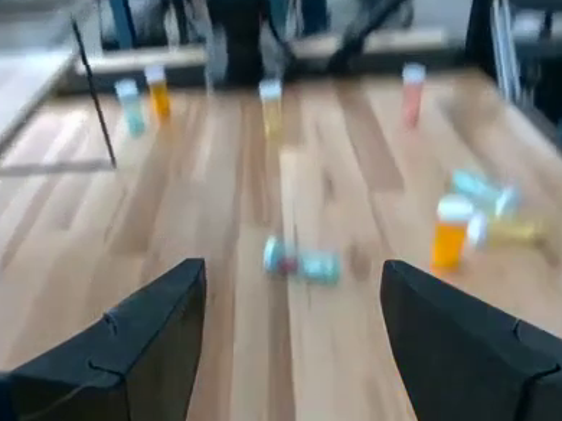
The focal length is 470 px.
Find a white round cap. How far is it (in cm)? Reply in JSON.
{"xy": [418, 75], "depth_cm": 57.3}
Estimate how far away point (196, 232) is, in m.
0.46
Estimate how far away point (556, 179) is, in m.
0.48
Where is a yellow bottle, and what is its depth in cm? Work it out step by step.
Location: (156, 75)
Endpoints: (154, 67), (163, 121)
Size in the image = √((163 - 154)² + (121 - 67)²) = 55 px
Actual size ≈ 7.5 cm
Depth = focal length × actual size / size in the image = 470 × 7.5 / 55 = 64.1 cm
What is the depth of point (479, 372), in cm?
6.9
